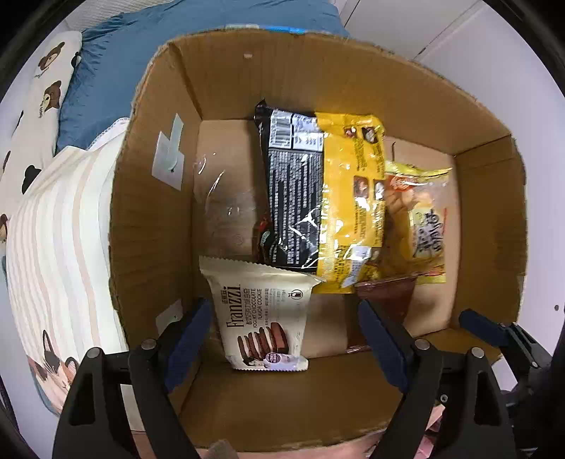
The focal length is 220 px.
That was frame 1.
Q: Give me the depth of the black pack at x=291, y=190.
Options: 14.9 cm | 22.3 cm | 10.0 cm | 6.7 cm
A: 14.9 cm
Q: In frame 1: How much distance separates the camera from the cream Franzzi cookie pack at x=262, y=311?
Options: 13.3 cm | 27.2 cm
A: 13.3 cm
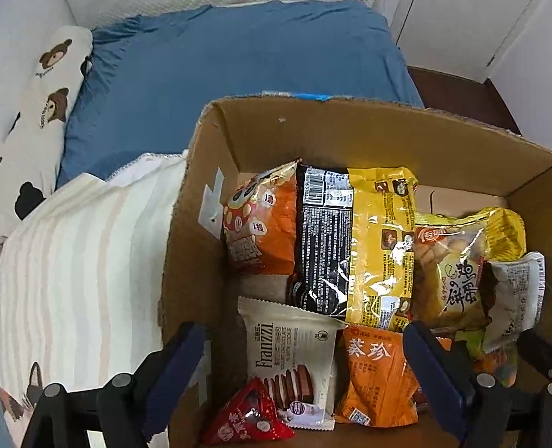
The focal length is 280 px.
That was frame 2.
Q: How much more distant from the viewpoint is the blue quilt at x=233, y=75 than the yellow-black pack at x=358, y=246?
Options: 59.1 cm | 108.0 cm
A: 59.1 cm
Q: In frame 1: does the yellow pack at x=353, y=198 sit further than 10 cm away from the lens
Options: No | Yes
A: Yes
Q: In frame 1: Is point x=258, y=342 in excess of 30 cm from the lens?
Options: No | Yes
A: No
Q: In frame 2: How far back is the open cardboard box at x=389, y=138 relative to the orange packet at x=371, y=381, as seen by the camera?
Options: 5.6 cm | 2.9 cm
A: 2.9 cm
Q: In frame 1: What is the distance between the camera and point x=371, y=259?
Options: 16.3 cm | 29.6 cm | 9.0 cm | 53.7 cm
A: 16.3 cm
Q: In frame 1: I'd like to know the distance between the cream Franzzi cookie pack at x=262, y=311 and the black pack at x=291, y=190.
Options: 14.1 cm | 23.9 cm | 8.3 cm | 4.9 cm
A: 8.3 cm
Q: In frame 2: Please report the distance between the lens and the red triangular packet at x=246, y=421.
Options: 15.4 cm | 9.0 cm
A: 15.4 cm
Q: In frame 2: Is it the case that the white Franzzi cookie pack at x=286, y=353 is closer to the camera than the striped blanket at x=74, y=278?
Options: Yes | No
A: Yes
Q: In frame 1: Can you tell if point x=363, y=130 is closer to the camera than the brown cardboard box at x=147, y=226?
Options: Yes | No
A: No
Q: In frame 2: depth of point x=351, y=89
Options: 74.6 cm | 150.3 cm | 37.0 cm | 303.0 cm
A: 74.6 cm
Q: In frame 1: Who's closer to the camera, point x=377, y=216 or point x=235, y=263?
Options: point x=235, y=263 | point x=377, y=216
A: point x=235, y=263
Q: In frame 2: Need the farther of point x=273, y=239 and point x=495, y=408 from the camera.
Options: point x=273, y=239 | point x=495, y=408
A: point x=273, y=239
